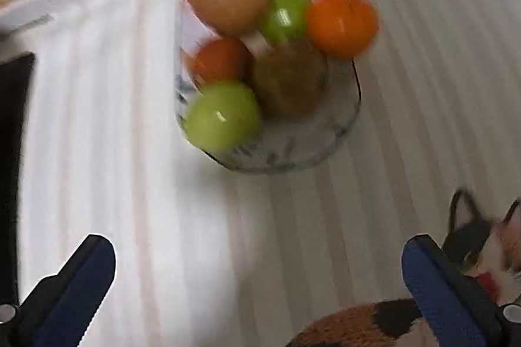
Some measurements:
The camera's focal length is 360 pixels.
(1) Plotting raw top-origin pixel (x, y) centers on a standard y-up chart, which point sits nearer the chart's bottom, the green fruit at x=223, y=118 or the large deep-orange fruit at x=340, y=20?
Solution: the large deep-orange fruit
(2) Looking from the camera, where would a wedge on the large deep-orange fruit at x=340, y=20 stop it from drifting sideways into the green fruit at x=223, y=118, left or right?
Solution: left
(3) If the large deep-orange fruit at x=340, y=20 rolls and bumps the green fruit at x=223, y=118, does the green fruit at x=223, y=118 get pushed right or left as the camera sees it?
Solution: left
